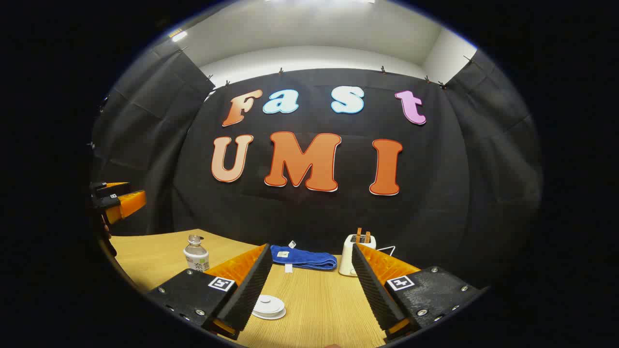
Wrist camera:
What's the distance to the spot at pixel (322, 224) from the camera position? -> Approximately 685 millimeters
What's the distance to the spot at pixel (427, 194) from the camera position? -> Approximately 585 millimeters
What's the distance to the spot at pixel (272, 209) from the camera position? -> Approximately 722 millimeters
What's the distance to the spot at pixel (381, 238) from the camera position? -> Approximately 625 millimeters
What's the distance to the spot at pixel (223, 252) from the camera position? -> Approximately 543 millimeters
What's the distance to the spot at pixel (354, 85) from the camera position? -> Approximately 784 millimeters
